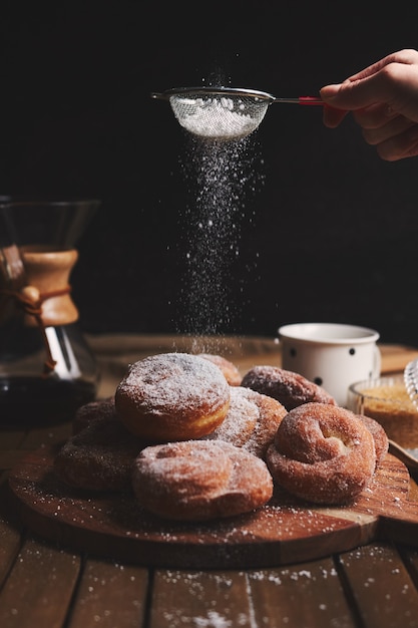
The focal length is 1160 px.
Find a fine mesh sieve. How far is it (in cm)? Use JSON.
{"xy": [222, 109], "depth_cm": 89.1}
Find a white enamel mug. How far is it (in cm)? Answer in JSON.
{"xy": [331, 354], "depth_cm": 99.6}
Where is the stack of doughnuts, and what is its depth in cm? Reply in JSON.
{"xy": [220, 439], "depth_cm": 78.6}
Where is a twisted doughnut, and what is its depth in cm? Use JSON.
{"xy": [322, 453], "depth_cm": 75.9}
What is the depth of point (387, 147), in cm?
95.0
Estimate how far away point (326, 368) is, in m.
0.998
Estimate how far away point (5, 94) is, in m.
1.317
